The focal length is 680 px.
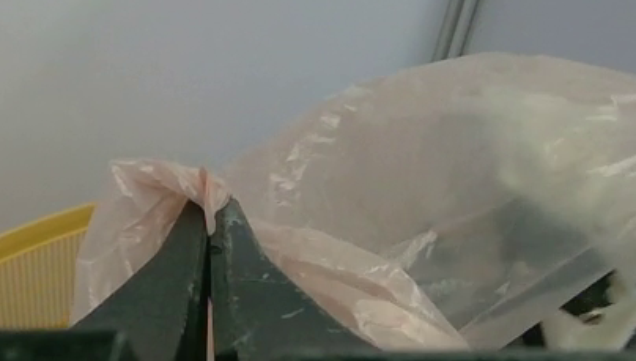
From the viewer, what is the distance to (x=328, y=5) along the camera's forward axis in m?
0.748

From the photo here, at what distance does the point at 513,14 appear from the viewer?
89.4 centimetres

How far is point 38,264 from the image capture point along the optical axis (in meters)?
0.465

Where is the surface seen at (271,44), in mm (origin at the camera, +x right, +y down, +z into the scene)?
(-51, -144, 715)

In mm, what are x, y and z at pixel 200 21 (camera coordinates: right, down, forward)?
(-113, -152, 632)

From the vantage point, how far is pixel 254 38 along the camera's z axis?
693 mm

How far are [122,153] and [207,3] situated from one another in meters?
0.166

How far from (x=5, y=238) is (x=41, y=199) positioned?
167mm

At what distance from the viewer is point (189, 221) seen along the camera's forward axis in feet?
0.408

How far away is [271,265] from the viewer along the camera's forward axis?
104 mm

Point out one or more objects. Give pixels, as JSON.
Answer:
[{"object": "film", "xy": [480, 152]}]

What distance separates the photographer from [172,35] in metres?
0.616

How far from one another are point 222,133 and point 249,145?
0.048m

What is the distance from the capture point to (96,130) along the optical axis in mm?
607
